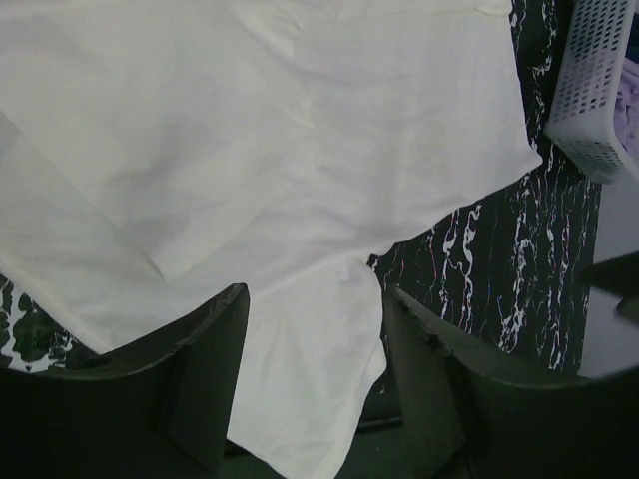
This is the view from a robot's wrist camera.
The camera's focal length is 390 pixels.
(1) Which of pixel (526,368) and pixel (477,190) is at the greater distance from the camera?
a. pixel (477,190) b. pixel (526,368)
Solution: a
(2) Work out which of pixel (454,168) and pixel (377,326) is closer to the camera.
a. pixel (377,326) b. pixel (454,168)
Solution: a
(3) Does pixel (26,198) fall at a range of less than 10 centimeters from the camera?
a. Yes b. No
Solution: b
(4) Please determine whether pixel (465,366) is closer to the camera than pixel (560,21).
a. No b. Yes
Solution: b
